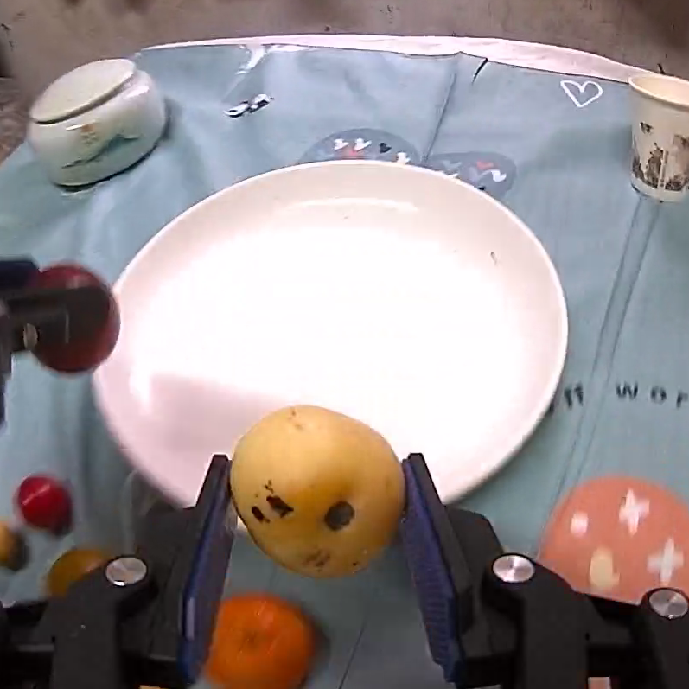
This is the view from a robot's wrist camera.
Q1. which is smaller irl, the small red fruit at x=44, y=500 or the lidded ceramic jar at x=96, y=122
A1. the small red fruit

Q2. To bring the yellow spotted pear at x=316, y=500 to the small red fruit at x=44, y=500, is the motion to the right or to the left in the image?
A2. left

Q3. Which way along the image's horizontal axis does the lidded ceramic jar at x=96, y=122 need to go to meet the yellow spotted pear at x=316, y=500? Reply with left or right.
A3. right

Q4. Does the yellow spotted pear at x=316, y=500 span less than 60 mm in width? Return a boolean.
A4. true

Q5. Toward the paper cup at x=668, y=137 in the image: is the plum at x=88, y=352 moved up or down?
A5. up

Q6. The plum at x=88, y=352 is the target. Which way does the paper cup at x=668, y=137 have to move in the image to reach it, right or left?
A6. left

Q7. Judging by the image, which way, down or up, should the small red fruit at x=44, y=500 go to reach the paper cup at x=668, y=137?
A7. up

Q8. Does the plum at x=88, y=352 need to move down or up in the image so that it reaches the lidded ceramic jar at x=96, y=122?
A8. up

